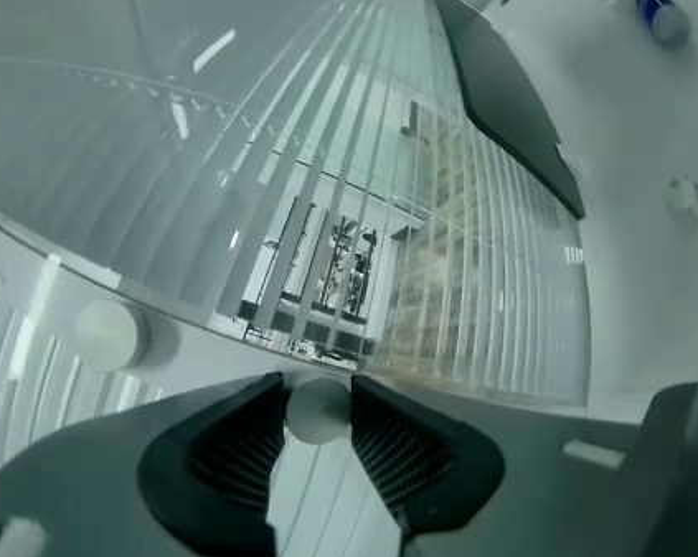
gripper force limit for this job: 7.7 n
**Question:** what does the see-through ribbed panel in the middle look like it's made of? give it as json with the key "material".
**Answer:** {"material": "clear plastic or glass"}

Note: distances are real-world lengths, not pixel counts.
**Question:** How far off is pixel (x=188, y=315) from pixel (x=532, y=234)?
**Answer:** Approx. 312 mm.

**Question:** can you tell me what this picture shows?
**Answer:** a wide-angle view past a black two-fingered gripper closing around a round pale knob, with clear ribbed panels behind it and a room beyond with a window-like opening.

**Question:** From this vantage point, how far off is pixel (x=405, y=279)?
**Answer:** Approx. 164 mm.

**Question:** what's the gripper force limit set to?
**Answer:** the gripper force limit is 7.7 n.

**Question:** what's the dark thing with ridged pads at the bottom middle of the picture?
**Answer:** it's the robot's gripper, with two black fingers.

**Question:** Determine whether pixel (x=127, y=345) or pixel (x=514, y=304) is closer to the camera.
**Answer:** Pixel (x=127, y=345).

**Question:** Is the camera more than 71 mm away from the small round white control knob at (x=319, y=411)?
**Answer:** Yes.

